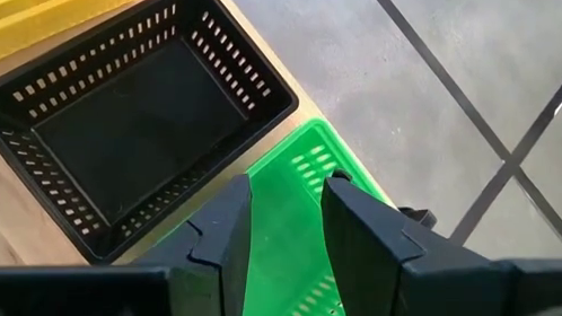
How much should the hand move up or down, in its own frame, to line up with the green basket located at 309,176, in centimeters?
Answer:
7.6 down
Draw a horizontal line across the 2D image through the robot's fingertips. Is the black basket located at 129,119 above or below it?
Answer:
above
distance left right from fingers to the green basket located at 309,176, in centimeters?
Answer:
3.1 right
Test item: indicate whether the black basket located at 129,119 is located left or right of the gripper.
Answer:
left
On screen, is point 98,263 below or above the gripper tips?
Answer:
below
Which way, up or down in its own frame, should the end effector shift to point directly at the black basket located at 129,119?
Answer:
down
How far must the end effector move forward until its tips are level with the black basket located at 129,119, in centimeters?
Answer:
14.9
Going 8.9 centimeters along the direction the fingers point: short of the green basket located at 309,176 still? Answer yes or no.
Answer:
yes
